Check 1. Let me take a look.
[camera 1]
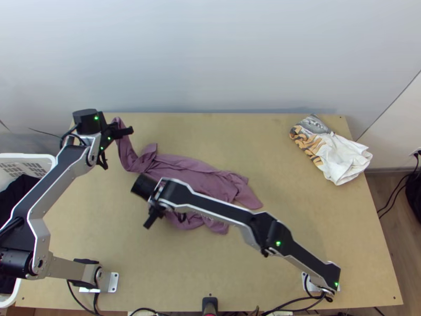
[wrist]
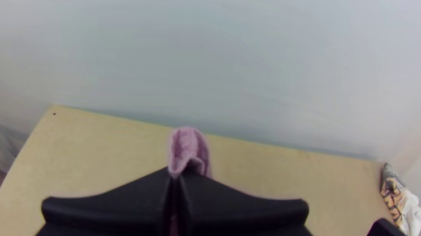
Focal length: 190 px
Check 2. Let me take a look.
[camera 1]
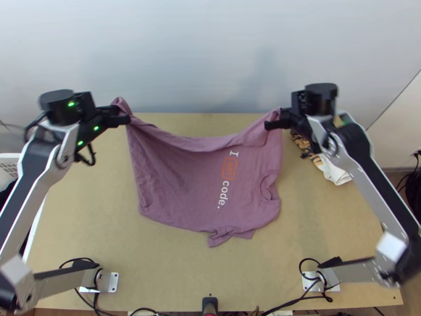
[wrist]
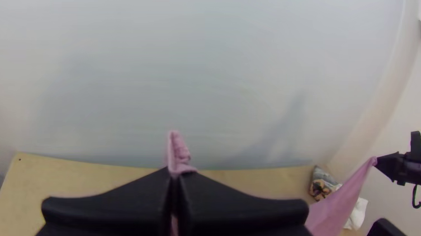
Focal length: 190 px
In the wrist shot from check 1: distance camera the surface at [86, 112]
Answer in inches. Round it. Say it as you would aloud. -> Thirteen inches.
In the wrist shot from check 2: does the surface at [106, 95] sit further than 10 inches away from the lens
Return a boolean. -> True
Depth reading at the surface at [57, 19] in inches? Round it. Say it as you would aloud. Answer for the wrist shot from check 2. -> Nine inches.
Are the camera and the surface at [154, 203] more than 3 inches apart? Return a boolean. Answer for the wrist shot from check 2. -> False
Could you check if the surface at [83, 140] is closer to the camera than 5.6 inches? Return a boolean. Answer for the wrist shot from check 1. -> False
